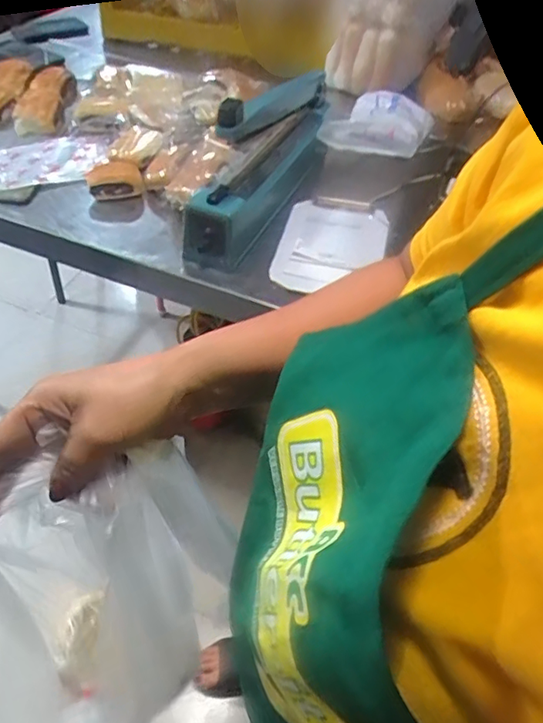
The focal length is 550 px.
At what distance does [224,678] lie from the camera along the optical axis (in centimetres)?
104.8

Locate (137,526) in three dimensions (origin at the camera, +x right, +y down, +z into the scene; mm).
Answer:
(-83, 102, 340)

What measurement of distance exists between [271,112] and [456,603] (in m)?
0.71

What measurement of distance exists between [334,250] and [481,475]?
1.976ft

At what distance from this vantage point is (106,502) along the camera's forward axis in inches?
12.64

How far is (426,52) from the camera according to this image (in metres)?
1.10

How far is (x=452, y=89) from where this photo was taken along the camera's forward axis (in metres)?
1.04

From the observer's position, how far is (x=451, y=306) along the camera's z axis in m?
0.24

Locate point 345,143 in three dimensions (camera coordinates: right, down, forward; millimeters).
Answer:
(125, -371, 933)

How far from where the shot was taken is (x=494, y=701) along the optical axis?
17.4 centimetres

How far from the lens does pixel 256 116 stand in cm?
70.8

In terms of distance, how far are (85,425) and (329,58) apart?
1.03 metres

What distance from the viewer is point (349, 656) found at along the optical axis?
177 millimetres

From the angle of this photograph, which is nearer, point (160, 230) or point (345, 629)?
point (345, 629)

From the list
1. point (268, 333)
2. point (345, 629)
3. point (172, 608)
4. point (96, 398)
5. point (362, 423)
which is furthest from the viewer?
point (172, 608)

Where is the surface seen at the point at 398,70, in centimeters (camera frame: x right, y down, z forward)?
(24.9, -57.2, 107.7)

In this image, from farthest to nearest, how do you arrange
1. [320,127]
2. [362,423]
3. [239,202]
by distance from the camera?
[320,127] → [239,202] → [362,423]

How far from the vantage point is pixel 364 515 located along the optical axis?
0.23 meters

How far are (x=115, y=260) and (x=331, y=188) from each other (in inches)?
17.59

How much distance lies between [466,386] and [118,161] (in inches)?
29.73

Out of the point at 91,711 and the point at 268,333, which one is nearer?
the point at 268,333

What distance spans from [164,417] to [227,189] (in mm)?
467

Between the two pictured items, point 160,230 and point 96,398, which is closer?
point 96,398
